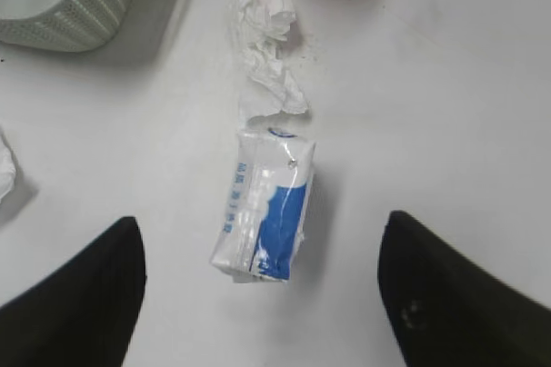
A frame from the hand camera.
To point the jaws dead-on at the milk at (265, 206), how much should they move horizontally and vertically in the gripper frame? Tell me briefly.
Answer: Shift 2 millimetres to the right and 28 millimetres down.
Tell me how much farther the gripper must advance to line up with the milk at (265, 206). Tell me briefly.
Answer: About 70 millimetres, forward only.
